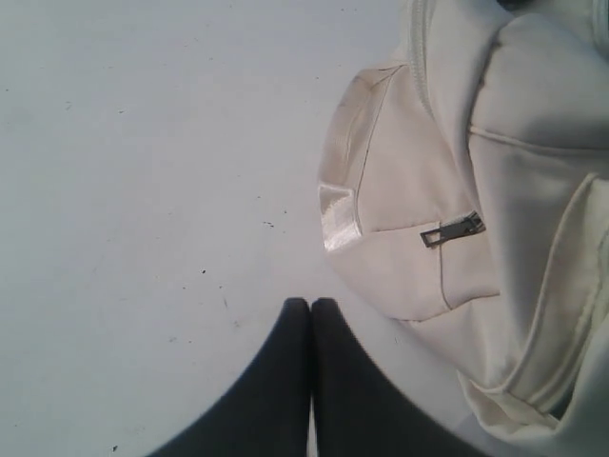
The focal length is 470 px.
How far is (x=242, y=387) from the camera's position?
0.078m

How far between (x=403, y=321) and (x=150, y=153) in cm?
24.4

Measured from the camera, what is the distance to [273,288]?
0.282 meters

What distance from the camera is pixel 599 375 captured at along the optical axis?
0.448 ft

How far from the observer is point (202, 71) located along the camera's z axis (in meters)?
0.479

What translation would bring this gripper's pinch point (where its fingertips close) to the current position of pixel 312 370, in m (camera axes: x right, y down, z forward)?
(0.000, 0.001, -0.024)

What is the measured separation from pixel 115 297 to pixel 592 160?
0.252 metres

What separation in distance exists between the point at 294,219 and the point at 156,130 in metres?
0.163

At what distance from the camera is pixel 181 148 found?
0.384 m

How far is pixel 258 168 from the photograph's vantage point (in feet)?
1.190

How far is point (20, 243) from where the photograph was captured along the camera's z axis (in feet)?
1.028

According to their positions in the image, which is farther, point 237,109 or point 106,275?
point 237,109

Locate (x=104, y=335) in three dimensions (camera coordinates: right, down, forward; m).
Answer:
(-0.111, 0.071, 0.263)

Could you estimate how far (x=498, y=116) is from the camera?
0.480 feet

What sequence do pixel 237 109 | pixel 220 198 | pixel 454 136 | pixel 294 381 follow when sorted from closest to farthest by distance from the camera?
pixel 294 381 → pixel 454 136 → pixel 220 198 → pixel 237 109

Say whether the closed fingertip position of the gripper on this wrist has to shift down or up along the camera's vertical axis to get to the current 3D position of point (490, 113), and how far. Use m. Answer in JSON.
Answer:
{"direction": "up", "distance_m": 0.061}

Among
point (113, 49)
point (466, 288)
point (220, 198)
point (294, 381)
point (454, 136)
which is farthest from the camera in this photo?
point (113, 49)

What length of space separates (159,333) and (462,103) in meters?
0.201

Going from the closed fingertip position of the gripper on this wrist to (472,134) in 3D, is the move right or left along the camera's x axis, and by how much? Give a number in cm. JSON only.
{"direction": "right", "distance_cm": 5.4}

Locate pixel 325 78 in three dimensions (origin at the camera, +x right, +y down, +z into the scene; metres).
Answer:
(0.023, -0.127, 0.464)

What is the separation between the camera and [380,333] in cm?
25.6

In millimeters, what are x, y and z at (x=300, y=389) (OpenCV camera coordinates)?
(0, 30, 78)

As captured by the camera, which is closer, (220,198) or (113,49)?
(220,198)

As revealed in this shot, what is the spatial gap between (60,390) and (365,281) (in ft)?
0.555

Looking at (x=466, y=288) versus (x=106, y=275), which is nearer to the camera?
(x=466, y=288)

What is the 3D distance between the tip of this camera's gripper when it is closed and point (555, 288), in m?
0.087

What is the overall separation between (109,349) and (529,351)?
20.8 cm
